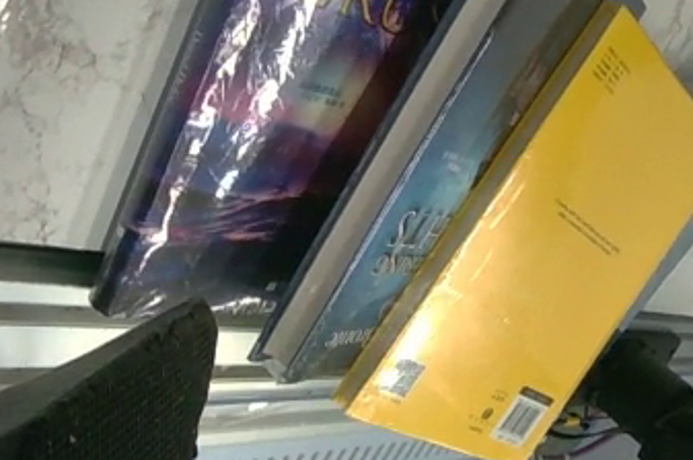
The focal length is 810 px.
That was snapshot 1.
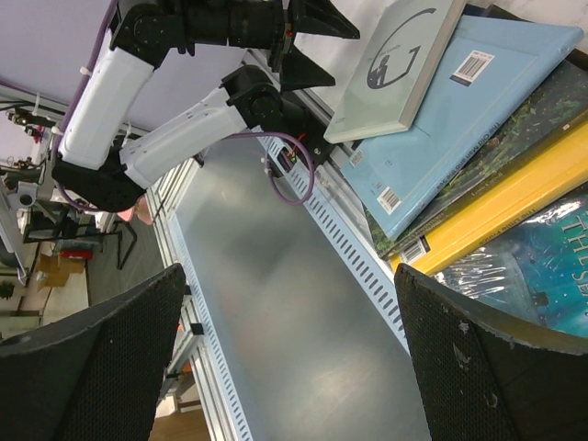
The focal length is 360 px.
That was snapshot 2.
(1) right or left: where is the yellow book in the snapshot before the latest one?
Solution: Right
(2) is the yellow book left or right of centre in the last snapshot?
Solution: Right
